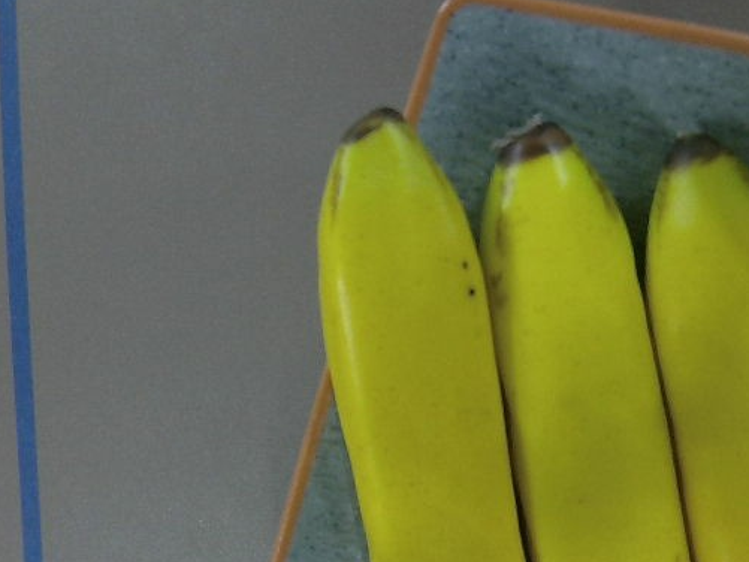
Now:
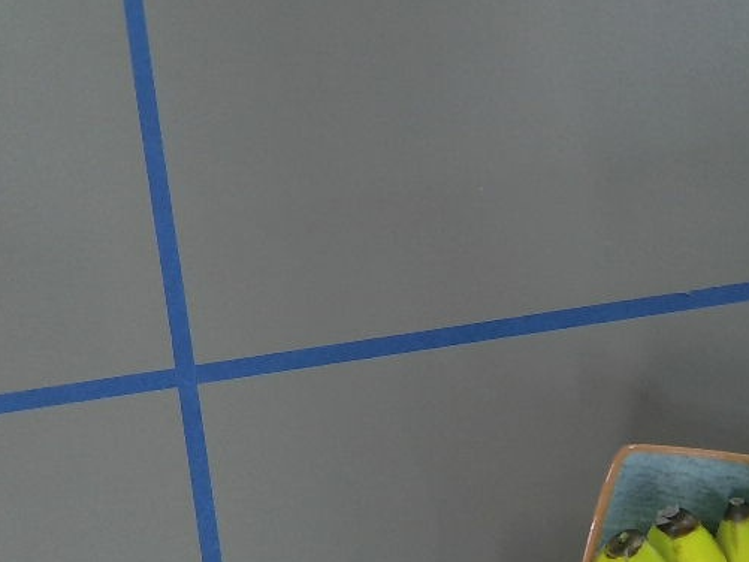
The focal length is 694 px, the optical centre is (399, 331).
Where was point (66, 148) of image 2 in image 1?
out of view
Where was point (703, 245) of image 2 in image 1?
out of view
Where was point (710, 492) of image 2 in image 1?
[651, 124]
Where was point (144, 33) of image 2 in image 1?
out of view
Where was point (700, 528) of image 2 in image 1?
[568, 153]
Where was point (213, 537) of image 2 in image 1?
[20, 195]
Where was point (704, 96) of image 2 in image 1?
out of view
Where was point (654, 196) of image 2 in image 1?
out of view
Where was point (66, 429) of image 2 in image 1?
out of view
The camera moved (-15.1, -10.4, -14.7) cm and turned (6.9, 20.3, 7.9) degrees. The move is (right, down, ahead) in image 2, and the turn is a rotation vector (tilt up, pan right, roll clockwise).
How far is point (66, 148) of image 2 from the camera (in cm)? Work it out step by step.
Same point in image 1: out of view, so can't triangulate
Estimated depth ≈ 36.3 cm
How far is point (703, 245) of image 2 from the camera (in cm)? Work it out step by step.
Same point in image 1: out of view, so can't triangulate
Estimated depth ≈ 37.4 cm
